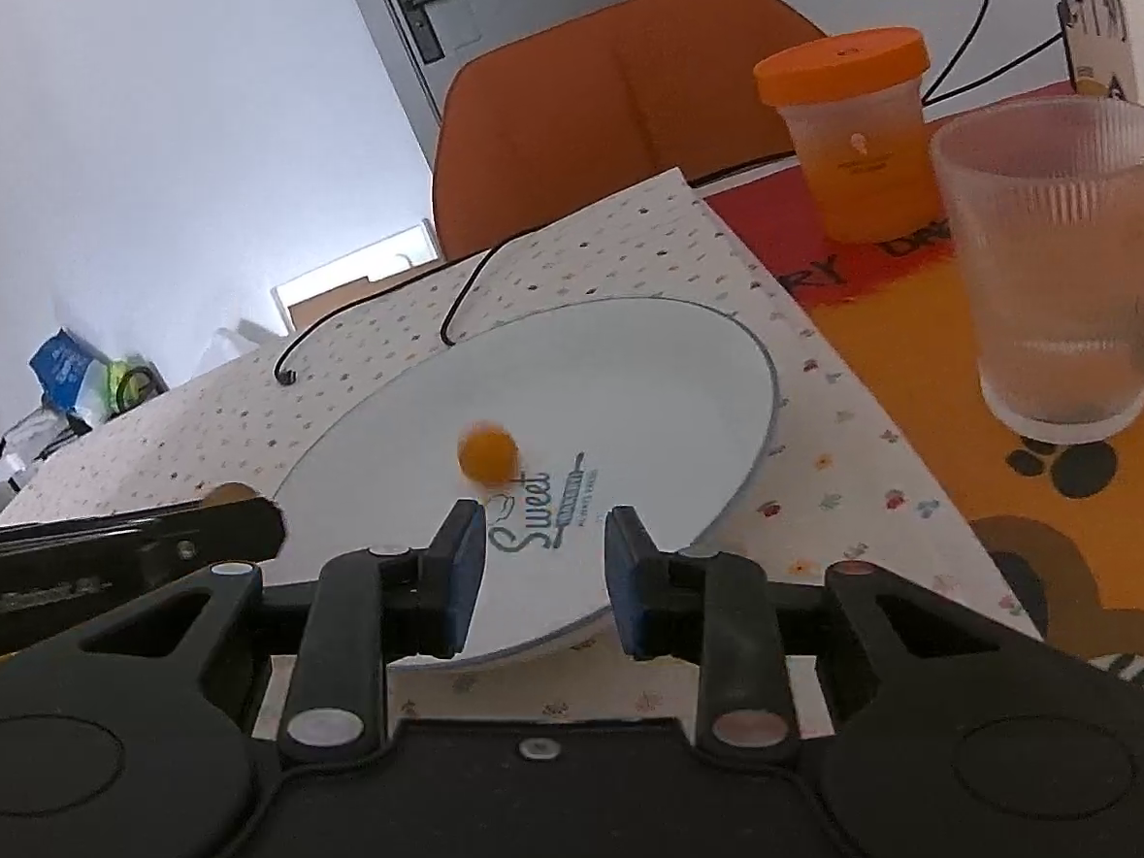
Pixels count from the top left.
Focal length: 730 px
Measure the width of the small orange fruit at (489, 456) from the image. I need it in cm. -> It's about 2.5 cm across.
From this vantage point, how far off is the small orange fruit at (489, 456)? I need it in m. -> I'd say 0.292 m.
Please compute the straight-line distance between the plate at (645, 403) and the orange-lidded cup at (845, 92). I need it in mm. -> Best guess: 191 mm.
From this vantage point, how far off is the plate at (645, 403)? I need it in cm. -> I'd say 29.4 cm.
